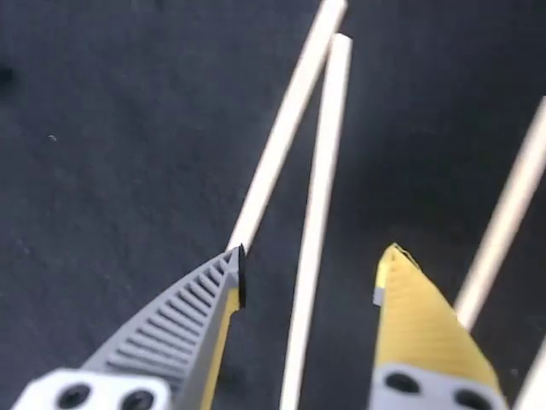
So how far away from us is the thin pale wooden chopstick at (322,170) in this picture?
=> ~15.1cm
From where this photo was taken, how far away is the spot at pixel (80,61)?
=> ~16.0cm
Estimate depth: the spot at pixel (31,362).
=> ~17.8cm
Which one is less deep in the scene, the spot at pixel (394,323) or the spot at pixel (119,26)?
=> the spot at pixel (394,323)
Distance of the spot at pixel (55,67) from the lens?
=> ~16.2cm
